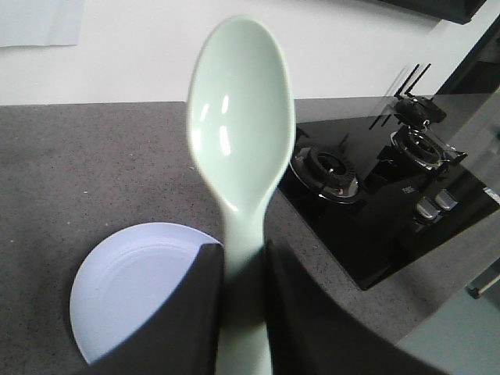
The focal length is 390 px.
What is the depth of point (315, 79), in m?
1.046
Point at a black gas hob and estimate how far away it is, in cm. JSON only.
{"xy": [384, 193], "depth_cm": 86.0}
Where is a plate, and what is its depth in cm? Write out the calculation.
Position in the image: (133, 271)
Opposite edges: (72, 331), (179, 225)
Span in the image = sqrt((179 - 72)^2 + (331 - 225)^2) = 151 px
Physical span: about 18.5 cm
Distance = focal length * physical span / span in the image = 390 * 18.5 / 151 = 47.8 cm
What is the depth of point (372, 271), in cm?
65.9
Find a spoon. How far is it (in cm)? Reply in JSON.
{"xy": [240, 101], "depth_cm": 14.2}
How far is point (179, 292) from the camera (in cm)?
8.7
